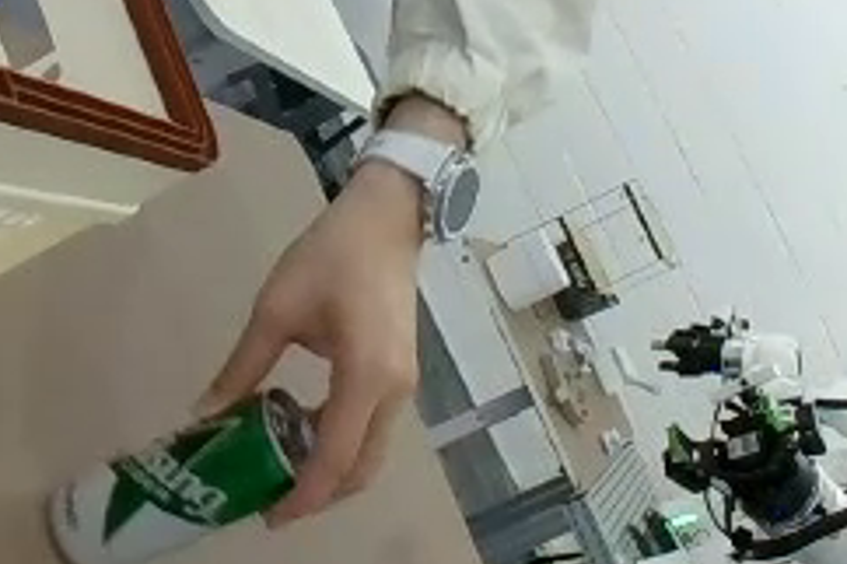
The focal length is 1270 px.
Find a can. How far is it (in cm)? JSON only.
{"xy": [222, 471], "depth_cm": 60.3}
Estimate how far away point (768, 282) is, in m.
4.52
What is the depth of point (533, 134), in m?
4.83
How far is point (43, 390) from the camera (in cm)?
67.1
